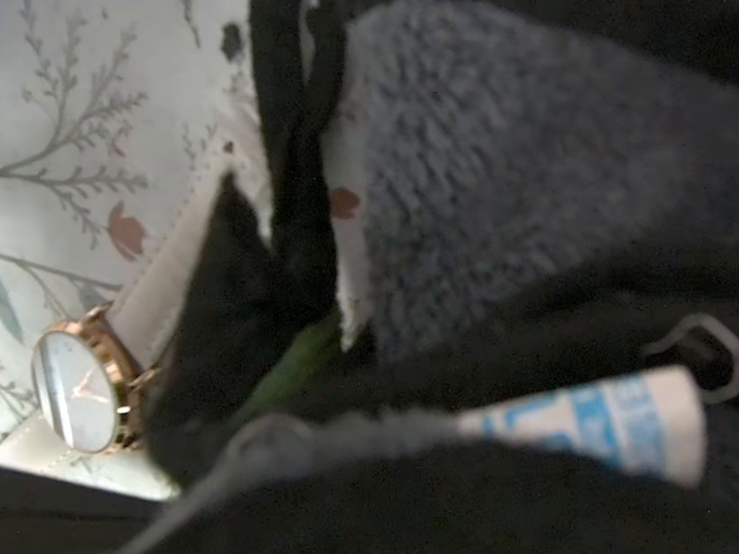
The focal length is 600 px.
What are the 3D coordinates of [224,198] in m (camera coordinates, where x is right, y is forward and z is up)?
(-0.026, 0.125, 0.014)

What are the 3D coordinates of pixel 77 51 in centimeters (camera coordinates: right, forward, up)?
(-5.9, 14.6, 4.4)

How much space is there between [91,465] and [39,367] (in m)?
0.027

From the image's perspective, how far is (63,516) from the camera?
0.362 ft

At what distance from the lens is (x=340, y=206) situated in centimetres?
11.6

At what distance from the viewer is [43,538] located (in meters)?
0.105

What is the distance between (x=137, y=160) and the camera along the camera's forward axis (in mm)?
143

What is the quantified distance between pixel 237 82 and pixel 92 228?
0.055 meters

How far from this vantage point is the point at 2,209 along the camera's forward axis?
0.567ft

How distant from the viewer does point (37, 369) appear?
0.170 meters

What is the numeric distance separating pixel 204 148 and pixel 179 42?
19mm

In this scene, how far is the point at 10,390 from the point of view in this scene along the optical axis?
0.189 metres

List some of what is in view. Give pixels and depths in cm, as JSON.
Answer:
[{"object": "unpinned watch", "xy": [82, 382], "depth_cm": 16.0}]

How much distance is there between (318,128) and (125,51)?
0.050 metres

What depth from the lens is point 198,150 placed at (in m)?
0.132
